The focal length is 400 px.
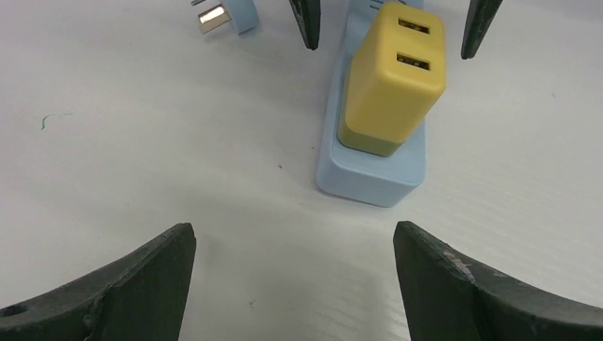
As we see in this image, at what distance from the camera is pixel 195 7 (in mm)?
278

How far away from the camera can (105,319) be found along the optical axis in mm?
79

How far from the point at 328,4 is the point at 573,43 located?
0.522 feet

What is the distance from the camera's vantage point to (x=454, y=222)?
0.189 meters

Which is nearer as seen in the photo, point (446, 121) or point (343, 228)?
point (343, 228)

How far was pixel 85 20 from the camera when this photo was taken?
0.894 feet

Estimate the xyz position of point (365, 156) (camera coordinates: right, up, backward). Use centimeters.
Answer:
(2.7, 0.6, -17.0)

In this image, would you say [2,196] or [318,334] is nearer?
[318,334]

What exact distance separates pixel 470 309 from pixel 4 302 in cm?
18.7

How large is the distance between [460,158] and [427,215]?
0.039 metres

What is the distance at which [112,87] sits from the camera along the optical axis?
23.8 cm

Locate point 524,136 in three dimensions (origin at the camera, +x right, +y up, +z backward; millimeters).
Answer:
(119, 18, -216)

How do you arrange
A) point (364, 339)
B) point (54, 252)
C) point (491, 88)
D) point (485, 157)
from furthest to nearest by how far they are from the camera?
point (491, 88), point (485, 157), point (54, 252), point (364, 339)

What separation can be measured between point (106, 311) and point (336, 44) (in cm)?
21.7

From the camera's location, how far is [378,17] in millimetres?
150

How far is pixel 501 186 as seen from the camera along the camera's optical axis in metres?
0.199

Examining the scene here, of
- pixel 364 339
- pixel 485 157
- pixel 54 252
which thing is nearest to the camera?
pixel 364 339

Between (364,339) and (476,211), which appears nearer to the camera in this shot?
(364,339)

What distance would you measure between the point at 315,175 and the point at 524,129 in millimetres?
117

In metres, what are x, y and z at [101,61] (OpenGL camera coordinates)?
(-0.125, 0.068, -0.250)

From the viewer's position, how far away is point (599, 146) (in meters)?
0.212

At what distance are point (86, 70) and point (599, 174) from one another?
293mm

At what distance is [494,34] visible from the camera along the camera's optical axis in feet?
0.854
